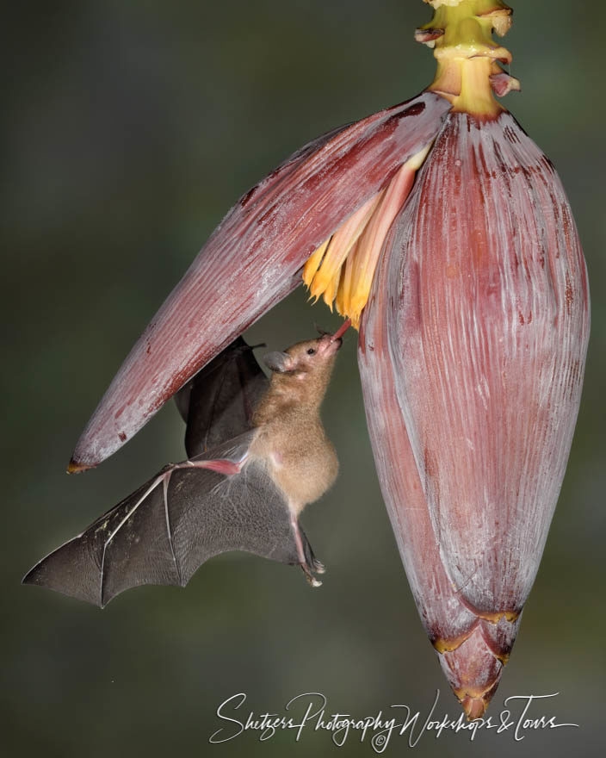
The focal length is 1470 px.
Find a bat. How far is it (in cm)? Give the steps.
Pixel: (217, 480)
Opposite edges: (80, 599), (346, 327)
Size in pixels = sqrt((346 - 80)^2 + (599 - 327)^2) = 380 px
Actual size: about 14.0 cm
Depth = focal length * actual size / size in pixels = 1470 * 14.0 / 380 = 54.2 cm
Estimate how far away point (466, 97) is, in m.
0.439
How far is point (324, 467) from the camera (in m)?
0.535
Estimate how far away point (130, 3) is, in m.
0.743
